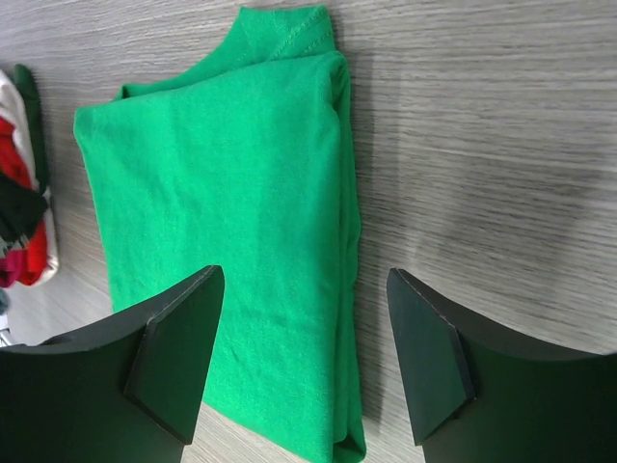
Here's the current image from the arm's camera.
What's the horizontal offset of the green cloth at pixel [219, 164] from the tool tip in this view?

Left by 4.4 cm.

